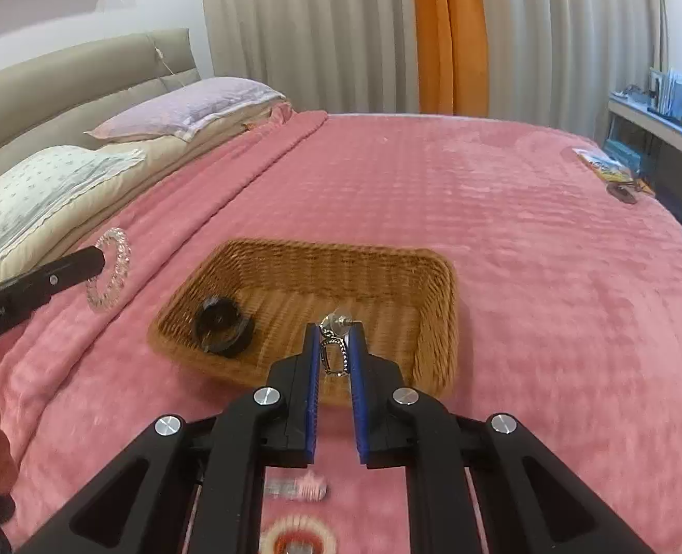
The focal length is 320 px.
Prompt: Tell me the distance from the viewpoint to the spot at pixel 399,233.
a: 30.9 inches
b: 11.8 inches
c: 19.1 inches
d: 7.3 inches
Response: c: 19.1 inches

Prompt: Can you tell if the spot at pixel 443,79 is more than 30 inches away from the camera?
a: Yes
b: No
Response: a: Yes

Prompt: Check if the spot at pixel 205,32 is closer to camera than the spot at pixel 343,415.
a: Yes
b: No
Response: b: No

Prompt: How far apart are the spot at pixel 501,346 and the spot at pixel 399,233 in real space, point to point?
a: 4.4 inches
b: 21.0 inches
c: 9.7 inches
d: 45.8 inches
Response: c: 9.7 inches

